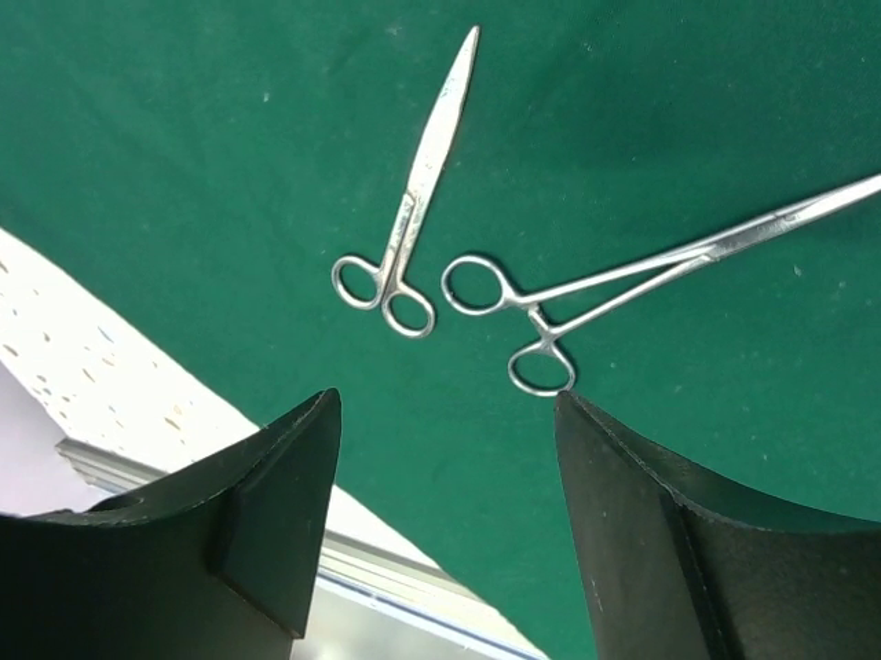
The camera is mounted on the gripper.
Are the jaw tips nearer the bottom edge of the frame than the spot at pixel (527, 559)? No.
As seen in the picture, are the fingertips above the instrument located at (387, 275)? No.
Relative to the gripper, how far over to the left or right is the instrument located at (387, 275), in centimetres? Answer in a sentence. The TCP must translate sideways to align with the instrument located at (387, 275), by 2.7 centimetres to the left.
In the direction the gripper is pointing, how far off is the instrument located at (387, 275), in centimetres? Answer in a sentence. The instrument located at (387, 275) lies ahead of the gripper tips, along the gripper axis, by 9.5 centimetres.
